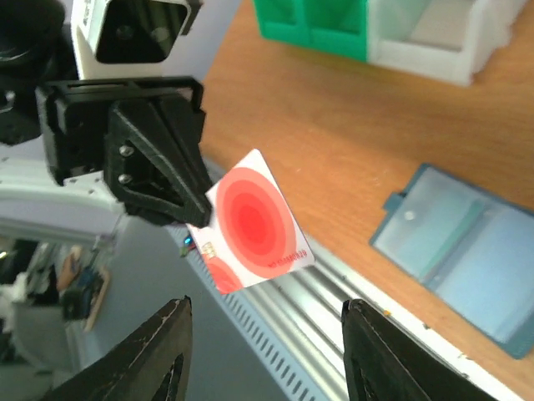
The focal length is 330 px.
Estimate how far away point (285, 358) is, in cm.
39.5
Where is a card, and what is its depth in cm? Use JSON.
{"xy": [253, 242], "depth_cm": 15.4}
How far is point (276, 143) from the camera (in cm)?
49.8
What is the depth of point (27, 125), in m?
0.252
